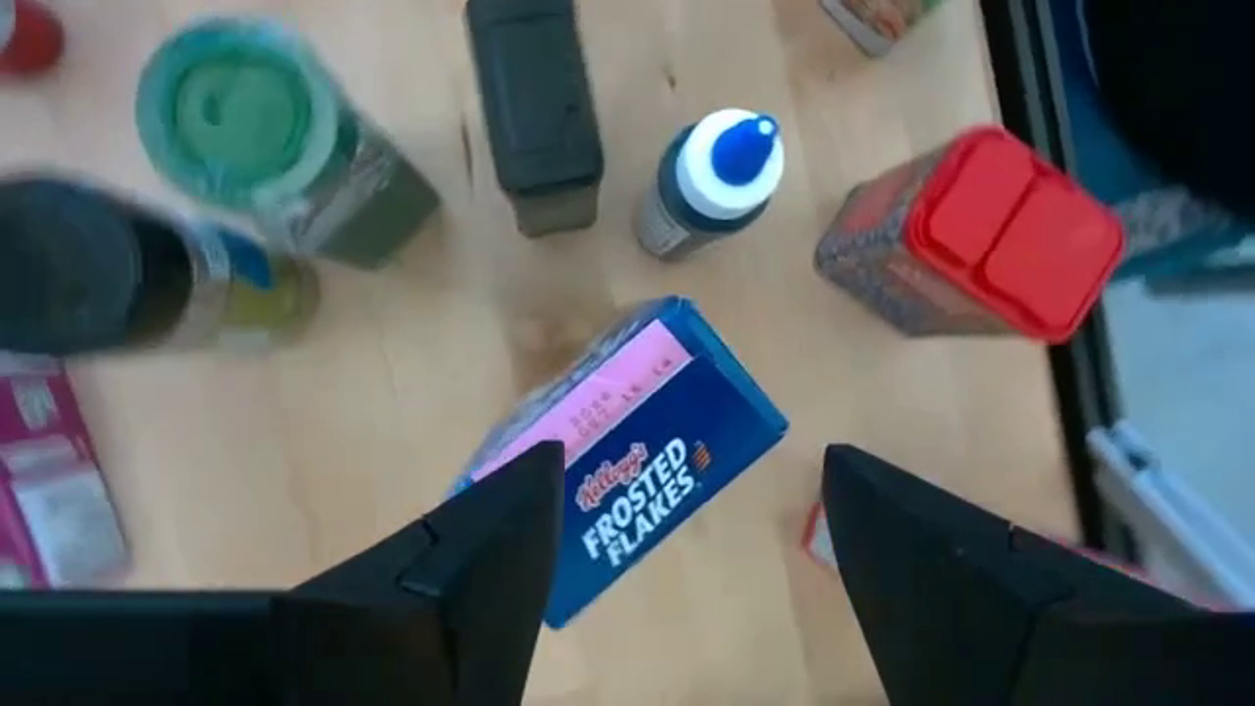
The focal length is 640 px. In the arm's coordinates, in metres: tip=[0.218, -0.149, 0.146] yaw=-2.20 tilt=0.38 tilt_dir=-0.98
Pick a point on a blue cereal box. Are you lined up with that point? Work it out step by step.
Blue cereal box: at (663, 420)
Going straight down, the gripper lands at: (661, 447)
Offset right in the image ≈ 0.001 m
Offset up in the image ≈ 0.006 m
Image right, in the arm's axes = (cos(yaw), sin(yaw)) = (cos(-2.20), sin(-2.20)) = (-0.589, -0.808)
Image up, in the arm's axes = (-sin(yaw), cos(yaw)) = (0.808, -0.589)
Move = offset right · image right + offset up · image up = 0.001 · (-0.589, -0.808) + 0.006 · (0.808, -0.589) = (0.004, -0.004) m
New position = tip + move = (0.218, -0.149) + (0.004, -0.004) = (0.222, -0.153) m
Distance to move = √(0.004² + (-0.004)²) = 0.006 m
Lined up (within 0.02 m)? 0.006 < 0.02, so yes
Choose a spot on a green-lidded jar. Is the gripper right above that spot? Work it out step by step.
Green-lidded jar: at (255, 134)
Going straight down, the gripper lands at: (661, 447)
Offset right in the image ≈ -0.091 m
Offset up in the image ≈ 0.071 m
Image right, in the arm's axes = (cos(yaw), sin(yaw)) = (cos(-2.20), sin(-2.20)) = (-0.589, -0.808)
Image up, in the arm's axes = (-sin(yaw), cos(yaw)) = (0.808, -0.589)
Move = offset right · image right + offset up · image up = -0.091 · (-0.589, -0.808) + 0.071 · (0.808, -0.589) = (0.111, 0.032) m
New position = tip + move = (0.218, -0.149) + (0.111, 0.032) = (0.329, -0.117) m
Distance to move = √(0.111² + 0.032²) = 0.116 m
Lined up (within 0.02 m)? 0.116 ≥ 0.02, so no
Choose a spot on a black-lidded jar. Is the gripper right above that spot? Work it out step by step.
Black-lidded jar: at (132, 281)
Going straight down, the gripper lands at: (661, 447)
Offset right in the image ≈ -0.121 m
Offset up in the image ≈ 0.037 m
Image right, in the arm's axes = (cos(yaw), sin(yaw)) = (cos(-2.20), sin(-2.20)) = (-0.589, -0.808)
Image up, in the arm's axes = (-sin(yaw), cos(yaw)) = (0.808, -0.589)
Move = offset right · image right + offset up · image up = -0.121 · (-0.589, -0.808) + 0.037 · (0.808, -0.589) = (0.101, 0.076) m
New position = tip + move = (0.218, -0.149) + (0.101, 0.076) = (0.319, -0.073) m
Distance to move = √(0.101² + 0.076²) = 0.126 m
Lined up (within 0.02 m)? 0.126 ≥ 0.02, so no
